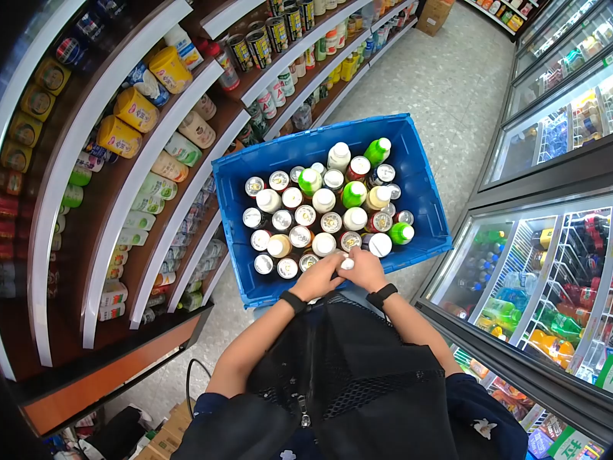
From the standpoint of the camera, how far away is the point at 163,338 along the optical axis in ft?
2.963

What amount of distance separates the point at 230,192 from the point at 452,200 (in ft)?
4.232

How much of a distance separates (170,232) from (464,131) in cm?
178.3

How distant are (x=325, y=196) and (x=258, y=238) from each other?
0.224 metres

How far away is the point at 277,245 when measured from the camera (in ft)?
1.929

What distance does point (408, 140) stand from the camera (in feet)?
2.044

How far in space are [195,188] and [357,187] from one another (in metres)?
0.477

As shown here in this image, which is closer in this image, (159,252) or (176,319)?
(159,252)

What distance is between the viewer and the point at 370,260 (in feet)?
1.645

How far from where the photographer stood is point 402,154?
2.293ft

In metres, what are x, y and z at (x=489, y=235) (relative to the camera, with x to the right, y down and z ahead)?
(0.929, 0.032, 0.935)

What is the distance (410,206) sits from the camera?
732mm

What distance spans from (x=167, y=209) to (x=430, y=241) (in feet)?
2.655

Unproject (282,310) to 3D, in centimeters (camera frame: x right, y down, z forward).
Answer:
(-4.7, 15.0, 42.0)

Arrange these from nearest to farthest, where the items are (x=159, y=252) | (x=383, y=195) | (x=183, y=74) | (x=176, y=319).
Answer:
(x=183, y=74), (x=383, y=195), (x=159, y=252), (x=176, y=319)

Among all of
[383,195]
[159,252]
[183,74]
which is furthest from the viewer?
[159,252]

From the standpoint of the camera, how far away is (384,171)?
63.7 cm

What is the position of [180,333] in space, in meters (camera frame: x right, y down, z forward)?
(-0.681, 0.548, 1.046)

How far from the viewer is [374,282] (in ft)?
1.518

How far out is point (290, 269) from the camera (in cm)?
66.4

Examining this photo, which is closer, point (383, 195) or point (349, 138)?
point (383, 195)

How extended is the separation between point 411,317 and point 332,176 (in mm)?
432
